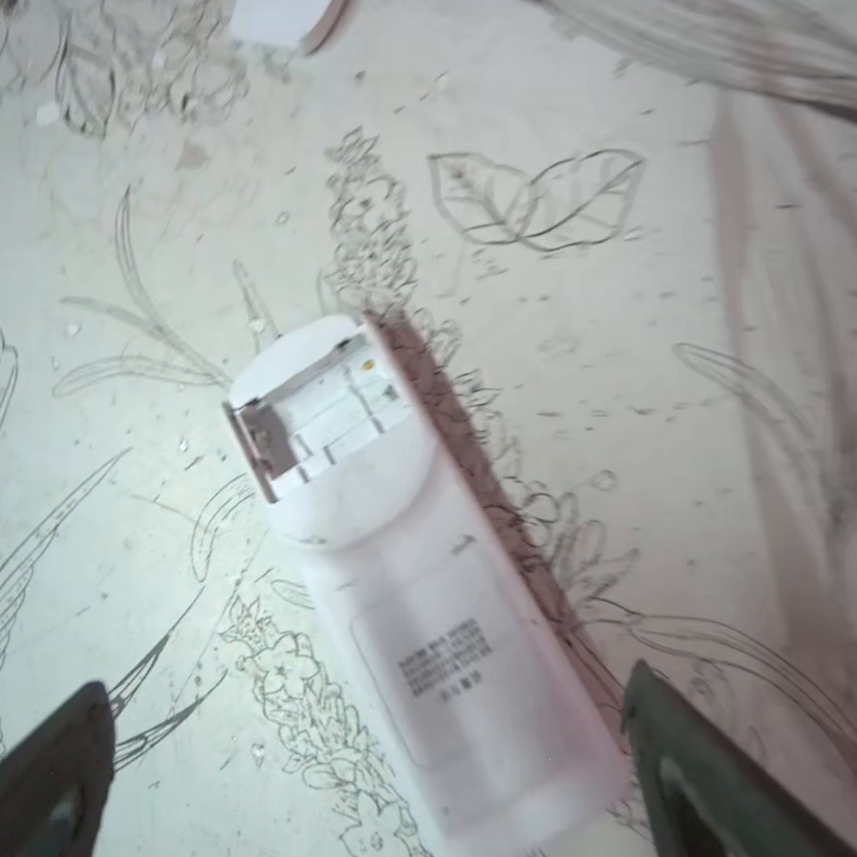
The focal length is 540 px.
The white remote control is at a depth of 6 inches.
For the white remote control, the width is 2 inches.
